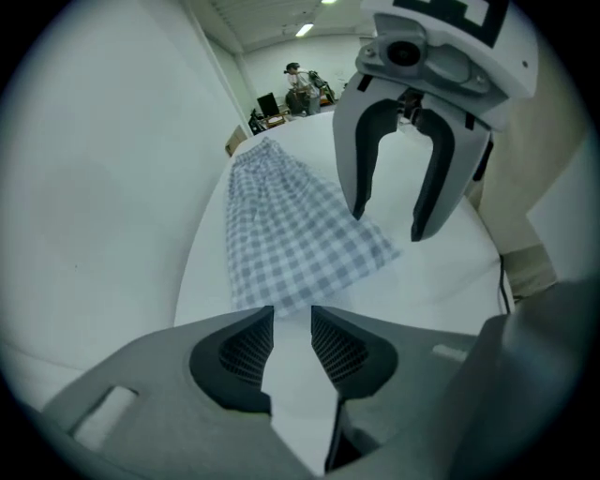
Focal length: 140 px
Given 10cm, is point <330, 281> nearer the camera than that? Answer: No
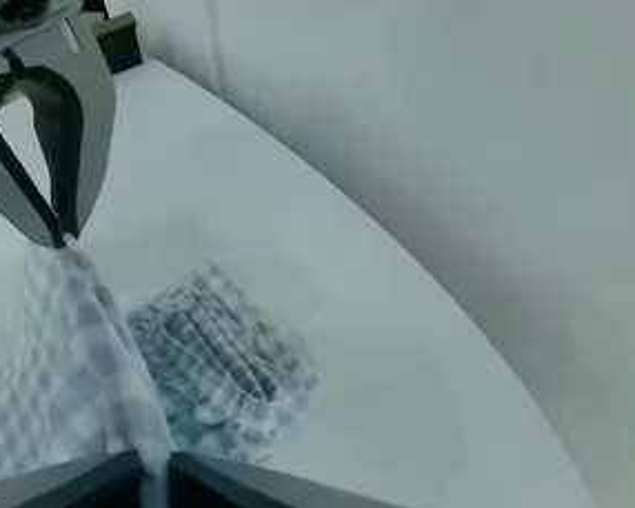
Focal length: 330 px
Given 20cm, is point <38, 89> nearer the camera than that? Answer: Yes
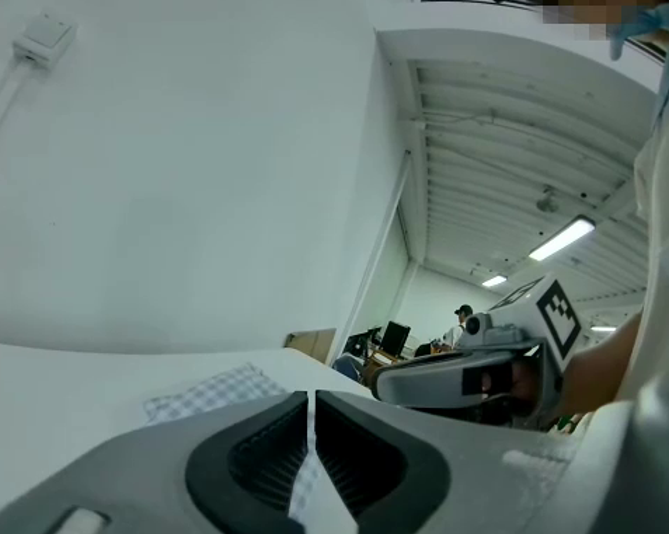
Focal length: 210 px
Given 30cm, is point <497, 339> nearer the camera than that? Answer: Yes
